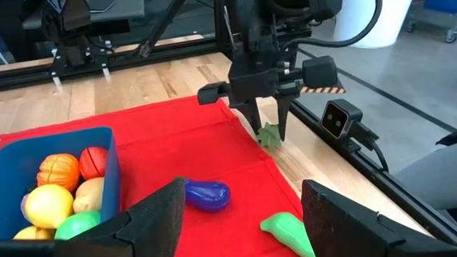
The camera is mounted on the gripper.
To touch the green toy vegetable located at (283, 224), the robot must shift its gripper 0.050 meters right, 0.102 meters down and 0.114 meters forward.
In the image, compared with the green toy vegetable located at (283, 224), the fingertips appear higher.
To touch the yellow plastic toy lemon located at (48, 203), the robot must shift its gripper 0.184 meters left, 0.087 meters down and 0.127 meters forward.
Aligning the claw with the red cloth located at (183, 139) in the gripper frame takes 0.069 meters left and 0.071 meters down.
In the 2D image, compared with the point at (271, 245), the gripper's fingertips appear higher.
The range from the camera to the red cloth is 0.403 meters.
